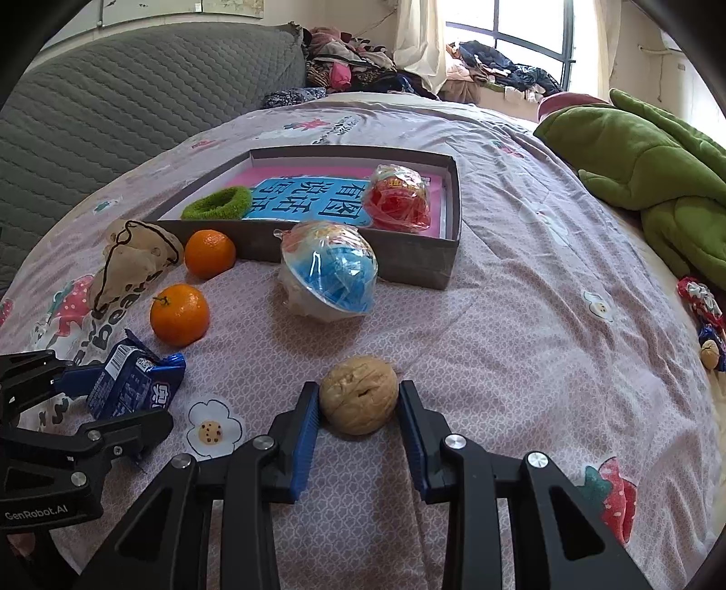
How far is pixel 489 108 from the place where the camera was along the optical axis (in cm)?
184.5

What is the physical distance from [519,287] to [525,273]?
18mm

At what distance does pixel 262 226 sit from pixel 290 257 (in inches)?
2.72

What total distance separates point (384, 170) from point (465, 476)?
0.204m

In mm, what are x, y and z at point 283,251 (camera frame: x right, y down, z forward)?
(-39, -34, 137)

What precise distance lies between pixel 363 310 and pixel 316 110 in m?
0.846

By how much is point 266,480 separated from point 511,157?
22.30 inches

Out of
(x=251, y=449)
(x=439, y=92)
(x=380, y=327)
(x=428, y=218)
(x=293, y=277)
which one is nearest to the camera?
(x=251, y=449)

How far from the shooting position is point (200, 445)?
0.108 m

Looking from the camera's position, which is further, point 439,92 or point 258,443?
point 439,92

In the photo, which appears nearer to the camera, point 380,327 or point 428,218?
point 380,327

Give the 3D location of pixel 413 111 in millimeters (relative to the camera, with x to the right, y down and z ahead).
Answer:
(157, -615, 654)

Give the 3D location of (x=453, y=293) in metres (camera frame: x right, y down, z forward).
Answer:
(0.061, -0.016, 0.177)

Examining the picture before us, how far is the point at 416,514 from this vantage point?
0.092 m

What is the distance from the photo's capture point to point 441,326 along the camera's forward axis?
0.506 ft

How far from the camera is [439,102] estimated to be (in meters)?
1.060

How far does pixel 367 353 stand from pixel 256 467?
84 millimetres

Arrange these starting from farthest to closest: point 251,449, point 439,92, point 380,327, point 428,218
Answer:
1. point 439,92
2. point 428,218
3. point 380,327
4. point 251,449

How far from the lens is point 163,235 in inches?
6.83

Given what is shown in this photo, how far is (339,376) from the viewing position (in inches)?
4.36

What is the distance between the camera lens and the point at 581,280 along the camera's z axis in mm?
179

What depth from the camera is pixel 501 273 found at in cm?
18.7

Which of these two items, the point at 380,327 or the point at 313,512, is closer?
the point at 313,512
